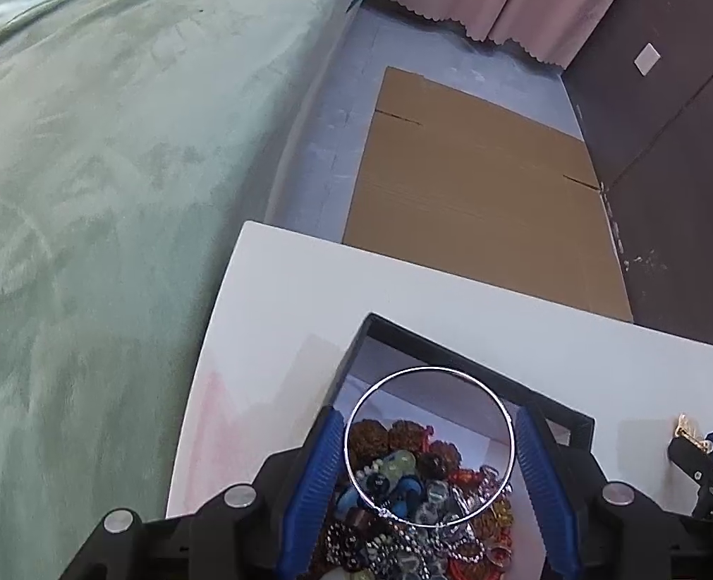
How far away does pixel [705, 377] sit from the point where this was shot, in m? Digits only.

0.256

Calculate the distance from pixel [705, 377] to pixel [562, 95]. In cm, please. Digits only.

144.0

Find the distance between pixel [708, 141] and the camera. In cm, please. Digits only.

69.4

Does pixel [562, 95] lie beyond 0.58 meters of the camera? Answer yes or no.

yes

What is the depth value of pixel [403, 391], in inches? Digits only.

7.1

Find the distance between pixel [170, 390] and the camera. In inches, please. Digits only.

7.5

